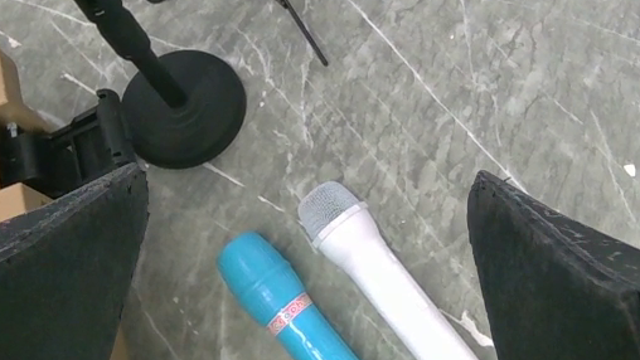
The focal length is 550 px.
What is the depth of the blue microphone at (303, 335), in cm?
37.0
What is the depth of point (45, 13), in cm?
54.1
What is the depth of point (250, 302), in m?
0.375
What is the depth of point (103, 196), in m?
0.119
